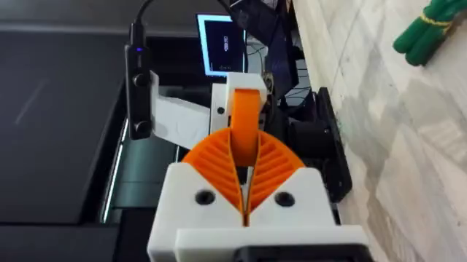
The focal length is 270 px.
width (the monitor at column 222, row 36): 36cm
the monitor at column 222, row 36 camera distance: 220cm
